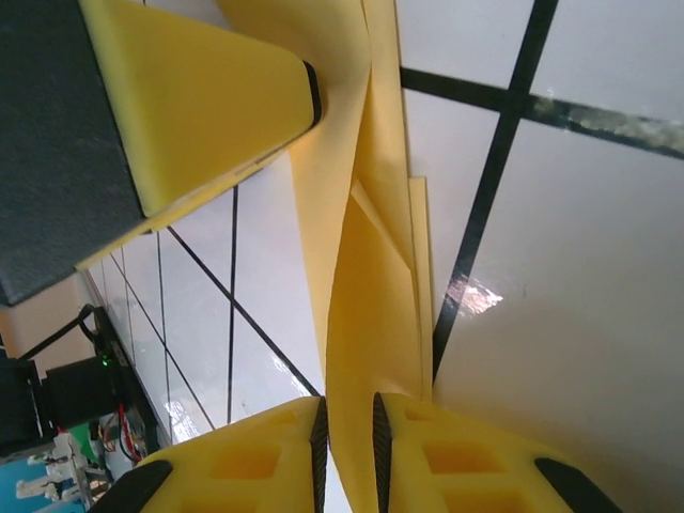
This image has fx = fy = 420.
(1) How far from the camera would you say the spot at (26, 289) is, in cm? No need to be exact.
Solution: around 8 cm
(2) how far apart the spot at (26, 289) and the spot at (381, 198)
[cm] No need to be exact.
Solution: around 7 cm
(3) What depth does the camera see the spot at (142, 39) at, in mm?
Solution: around 65 mm
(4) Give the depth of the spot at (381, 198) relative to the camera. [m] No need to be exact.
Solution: around 0.10 m
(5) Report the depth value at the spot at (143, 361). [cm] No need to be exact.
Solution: around 37 cm
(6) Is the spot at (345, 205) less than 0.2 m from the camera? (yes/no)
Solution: yes
